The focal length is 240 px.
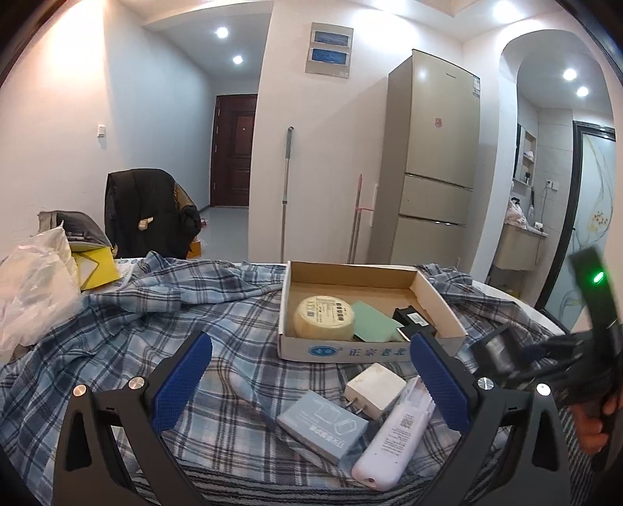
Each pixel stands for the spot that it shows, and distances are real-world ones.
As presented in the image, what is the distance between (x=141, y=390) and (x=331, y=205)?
1.77 meters

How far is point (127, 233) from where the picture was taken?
1127mm

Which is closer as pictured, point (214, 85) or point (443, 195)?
point (443, 195)

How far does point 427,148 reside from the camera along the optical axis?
115.0 cm

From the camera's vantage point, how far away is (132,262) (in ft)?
1.27

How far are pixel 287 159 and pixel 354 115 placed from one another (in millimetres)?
600

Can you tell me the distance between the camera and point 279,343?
0.802 ft

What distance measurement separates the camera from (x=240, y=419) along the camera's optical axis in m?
0.18

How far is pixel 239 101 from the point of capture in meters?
3.47

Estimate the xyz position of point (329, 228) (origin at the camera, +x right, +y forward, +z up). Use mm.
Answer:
(143, 1814, 264)

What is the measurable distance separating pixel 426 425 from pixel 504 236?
203.4cm

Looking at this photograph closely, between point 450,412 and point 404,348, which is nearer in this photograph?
point 450,412

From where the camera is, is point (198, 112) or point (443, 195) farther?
point (198, 112)

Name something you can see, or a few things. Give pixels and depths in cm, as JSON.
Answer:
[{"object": "white plug adapter", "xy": [376, 389], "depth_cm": 20.3}, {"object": "green flat card", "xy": [372, 322], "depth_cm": 32.4}, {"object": "grey carton", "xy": [322, 425], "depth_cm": 16.6}, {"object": "round cream tin", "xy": [324, 322], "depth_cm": 25.3}, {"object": "tall fridge", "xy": [432, 163], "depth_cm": 118.5}, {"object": "cardboard box", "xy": [374, 352], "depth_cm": 25.2}]

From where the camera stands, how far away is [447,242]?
1400 mm

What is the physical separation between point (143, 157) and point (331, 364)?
265.3 centimetres

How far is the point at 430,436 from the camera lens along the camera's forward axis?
165 mm

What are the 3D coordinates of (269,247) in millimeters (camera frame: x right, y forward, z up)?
(-326, 1856, 118)
